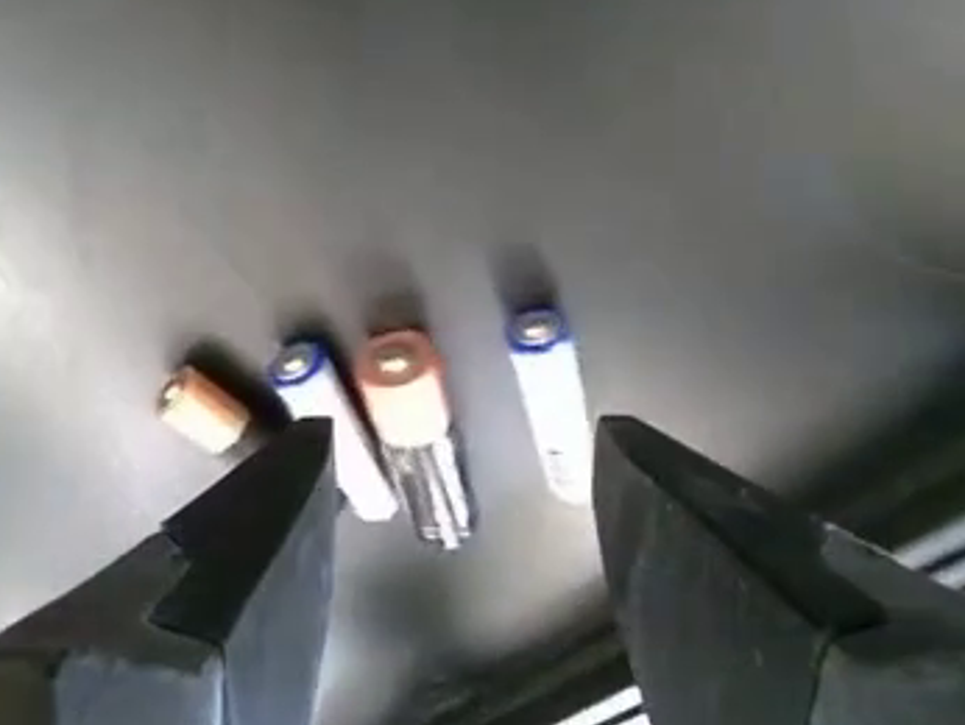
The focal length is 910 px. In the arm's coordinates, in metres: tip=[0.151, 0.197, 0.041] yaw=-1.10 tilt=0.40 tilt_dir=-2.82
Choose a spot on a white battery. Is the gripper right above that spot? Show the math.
White battery: at (302, 377)
Where the gripper would land: (452, 232)
Gap right in the picture ≈ -0.023 m
Gap up in the picture ≈ -0.024 m
Picture right, in the arm's axes = (cos(yaw), sin(yaw)) = (cos(-1.10), sin(-1.10)) = (0.454, -0.891)
Picture up, in the arm's axes = (-sin(yaw), cos(yaw)) = (0.891, 0.454)
Move = gap right × picture right + gap up × picture up = -0.023 × (0.454, -0.891) + (-0.024) × (0.891, 0.454) = (-0.032, 0.010) m
New position = tip + move = (0.151, 0.197) + (-0.032, 0.010) = (0.119, 0.207) m
Length of the move = √((-0.032)² + 0.010²) = 0.034 m
Lined up (within 0.02 m)? 0.034 ≥ 0.02, so no
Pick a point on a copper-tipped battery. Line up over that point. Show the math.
Copper-tipped battery: at (397, 366)
Where the gripper would land: (452, 232)
Gap right in the picture ≈ -0.007 m
Gap up in the picture ≈ -0.023 m
Picture right, in the arm's axes = (cos(yaw), sin(yaw)) = (cos(-1.10), sin(-1.10)) = (0.454, -0.891)
Picture up, in the arm's axes = (-sin(yaw), cos(yaw)) = (0.891, 0.454)
Move = gap right × picture right + gap up × picture up = -0.007 × (0.454, -0.891) + (-0.023) × (0.891, 0.454) = (-0.024, -0.004) m
New position = tip + move = (0.151, 0.197) + (-0.024, -0.004) = (0.127, 0.193) m
Length of the move = √((-0.024)² + (-0.004)²) = 0.024 m
Lined up before moving (within 0.02 m)? 0.024 ≥ 0.02, so no
